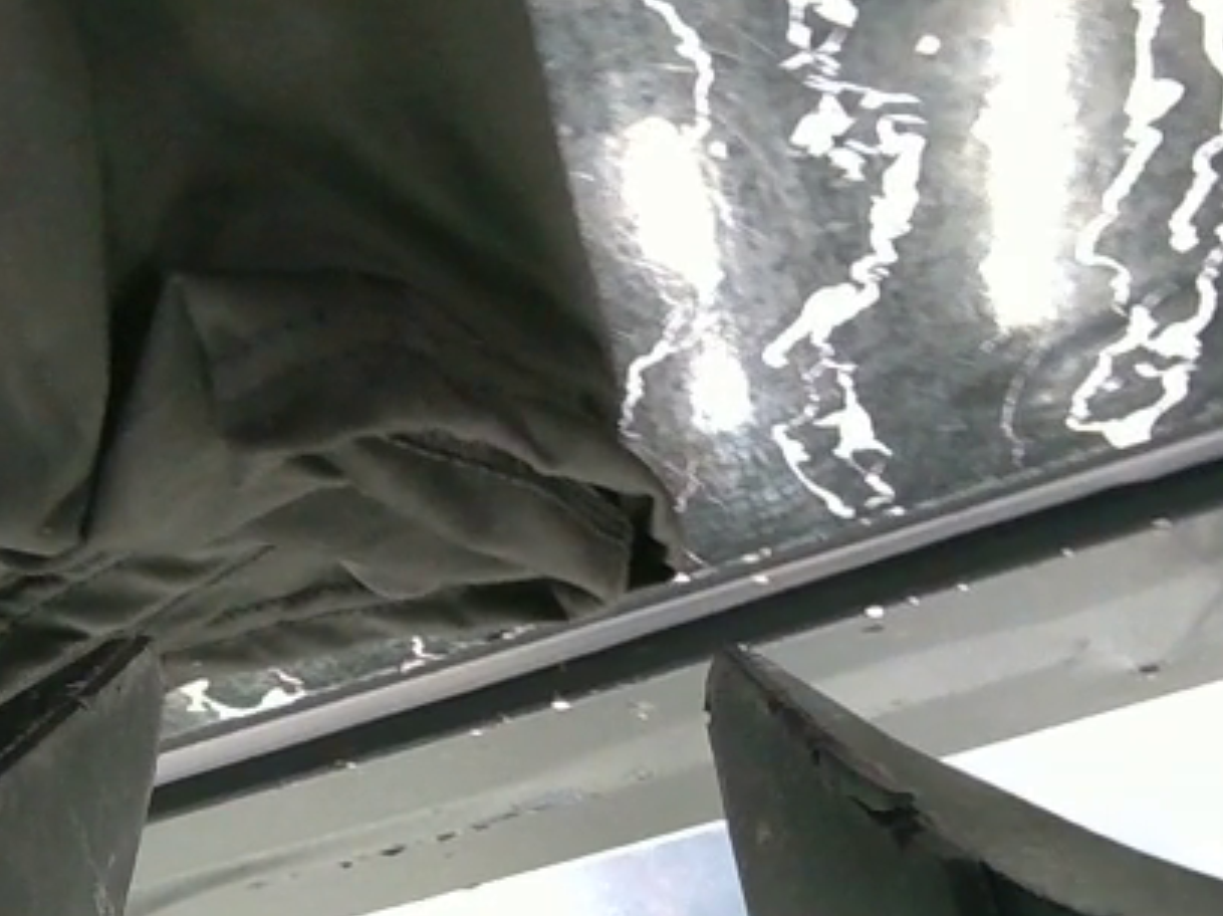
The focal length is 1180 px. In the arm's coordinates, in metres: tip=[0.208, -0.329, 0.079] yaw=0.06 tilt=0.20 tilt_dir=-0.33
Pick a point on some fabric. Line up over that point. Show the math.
Fabric: at (37, 248)
Going straight down, the gripper lands at: (397, 452)
Offset right in the image ≈ -0.041 m
Offset up in the image ≈ 0.038 m
Image right, in the arm's axes = (cos(yaw), sin(yaw)) = (cos(0.06), sin(0.06)) = (0.998, 0.060)
Image up, in the arm's axes = (-sin(yaw), cos(yaw)) = (-0.060, 0.998)
Move = offset right × image right + offset up × image up = -0.041 × (0.998, 0.060) + 0.038 × (-0.060, 0.998) = (-0.043, 0.035) m
Target = tip + move = (0.208, -0.329) + (-0.043, 0.035) = (0.165, -0.294) m
Distance to move = √((-0.043)² + 0.035²) = 0.055 m
Lined up before the move (within 0.02 m)? 0.055 ≥ 0.02, so no
